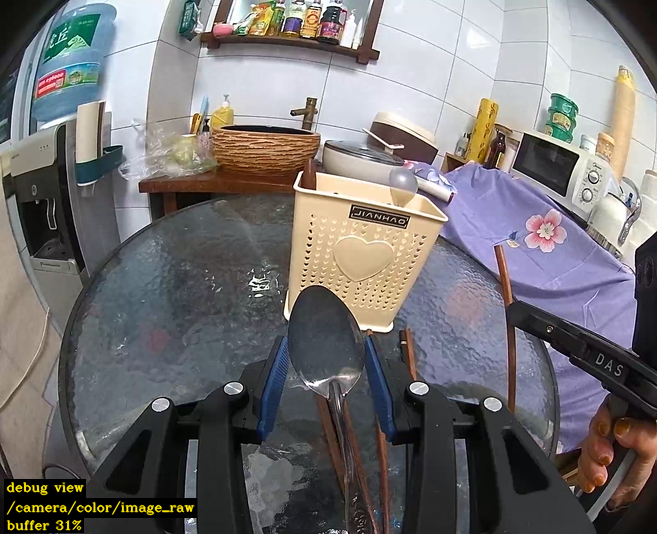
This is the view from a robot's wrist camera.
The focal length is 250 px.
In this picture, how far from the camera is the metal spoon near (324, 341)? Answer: 11.4 cm
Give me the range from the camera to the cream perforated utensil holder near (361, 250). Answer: 22.7 cm
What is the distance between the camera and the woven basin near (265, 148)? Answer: 64.4 cm
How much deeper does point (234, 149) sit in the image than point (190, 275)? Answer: 32.8 cm
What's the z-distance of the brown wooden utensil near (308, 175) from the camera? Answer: 23.9 cm
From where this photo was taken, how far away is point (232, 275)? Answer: 33.5 cm
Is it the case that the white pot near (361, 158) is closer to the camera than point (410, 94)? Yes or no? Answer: Yes
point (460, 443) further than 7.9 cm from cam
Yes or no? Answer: Yes
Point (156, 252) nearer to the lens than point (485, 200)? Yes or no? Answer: Yes
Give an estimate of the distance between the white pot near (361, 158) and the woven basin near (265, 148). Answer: 28.7 cm
